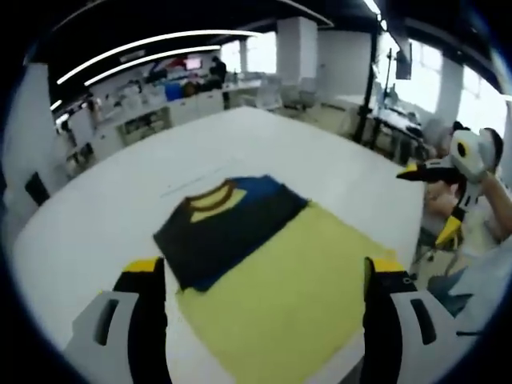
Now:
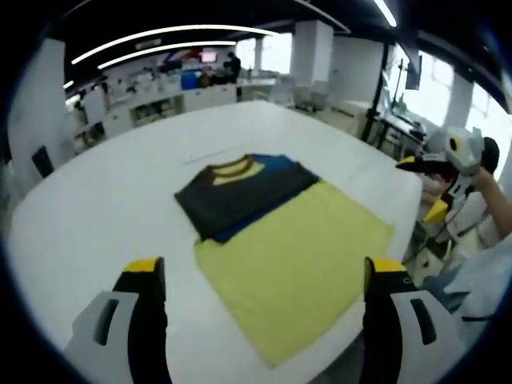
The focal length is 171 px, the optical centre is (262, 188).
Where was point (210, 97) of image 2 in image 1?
[196, 106]
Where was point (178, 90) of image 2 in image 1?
[163, 102]
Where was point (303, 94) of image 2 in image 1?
[291, 93]
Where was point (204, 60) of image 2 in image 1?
[189, 67]
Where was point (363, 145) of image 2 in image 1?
[357, 148]
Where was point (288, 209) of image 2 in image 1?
[273, 246]
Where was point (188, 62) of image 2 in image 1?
[173, 70]
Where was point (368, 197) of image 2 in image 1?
[364, 217]
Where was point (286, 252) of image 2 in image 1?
[271, 298]
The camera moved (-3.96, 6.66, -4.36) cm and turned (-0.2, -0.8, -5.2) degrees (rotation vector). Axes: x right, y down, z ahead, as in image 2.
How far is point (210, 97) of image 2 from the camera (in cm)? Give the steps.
In image 1: (196, 106)
Lens distortion: too large to triangulate
Depth ≈ 205.6 cm
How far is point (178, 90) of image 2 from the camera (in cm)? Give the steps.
In image 1: (163, 102)
Lens distortion: too large to triangulate
Depth ≈ 185.7 cm
